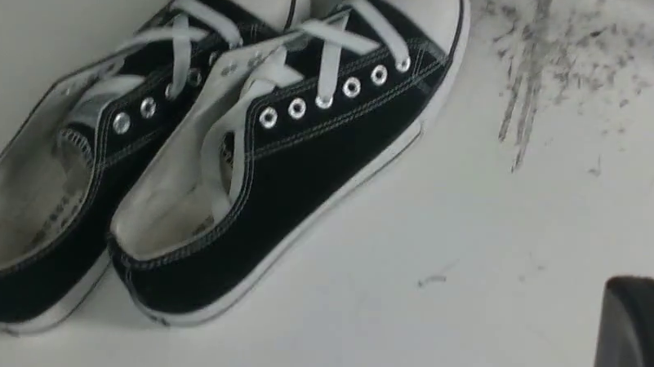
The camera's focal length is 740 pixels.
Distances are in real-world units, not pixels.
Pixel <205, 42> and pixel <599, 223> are 255mm apart.
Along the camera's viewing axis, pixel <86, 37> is 517mm out.
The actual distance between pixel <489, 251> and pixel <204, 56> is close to 202mm.
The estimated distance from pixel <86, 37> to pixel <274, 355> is 259mm.
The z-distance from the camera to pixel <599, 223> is 438mm.
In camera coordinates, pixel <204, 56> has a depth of 424mm.
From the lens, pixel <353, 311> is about 431mm away.
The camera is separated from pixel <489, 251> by 438mm.
